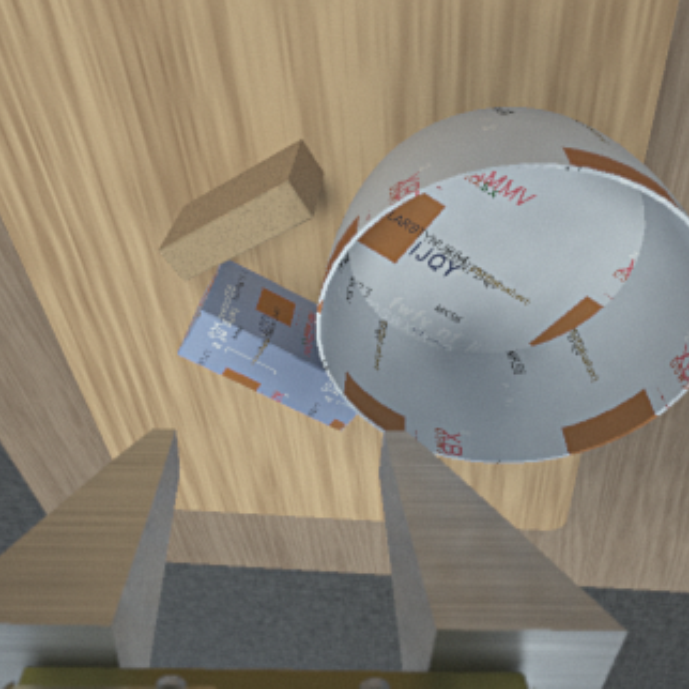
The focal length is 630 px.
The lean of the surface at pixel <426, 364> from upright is 10 deg.
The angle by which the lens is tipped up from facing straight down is 41 deg.
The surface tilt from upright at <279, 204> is 89 deg.
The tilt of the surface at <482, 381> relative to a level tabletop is 82 deg.
